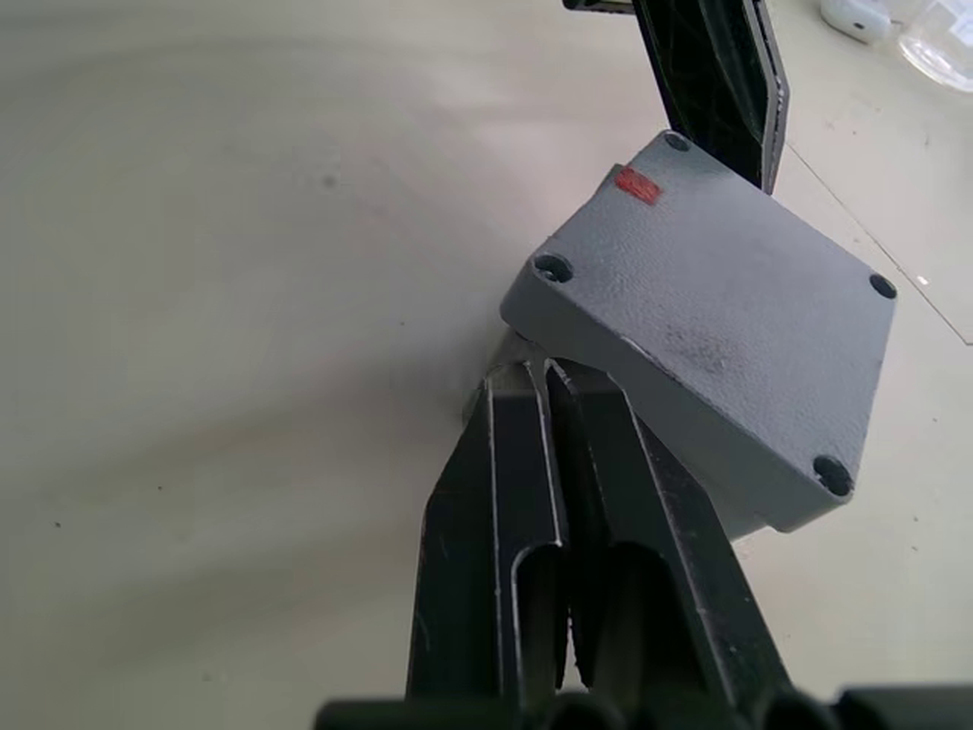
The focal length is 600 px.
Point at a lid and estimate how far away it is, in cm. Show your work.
Position in the image: (715, 336)
Endpoints: (581, 208), (864, 438)
Apparent size = sqrt((864 - 581)**2 + (438 - 208)**2) = 365 px
Actual size ~ 6.8 cm
Depth = focal length * actual size / apparent size = 600 * 6.8 / 365 = 11.2 cm
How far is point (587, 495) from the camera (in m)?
0.067
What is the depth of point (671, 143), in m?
0.145
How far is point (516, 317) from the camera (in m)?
0.114
